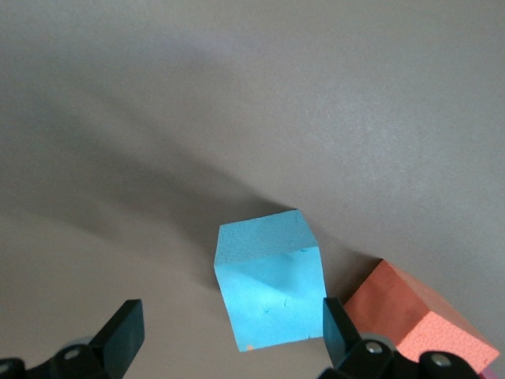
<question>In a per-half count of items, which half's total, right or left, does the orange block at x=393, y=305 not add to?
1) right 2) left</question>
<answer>2</answer>
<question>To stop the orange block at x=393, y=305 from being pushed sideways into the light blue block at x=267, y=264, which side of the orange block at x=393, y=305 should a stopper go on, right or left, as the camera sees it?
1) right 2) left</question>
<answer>2</answer>
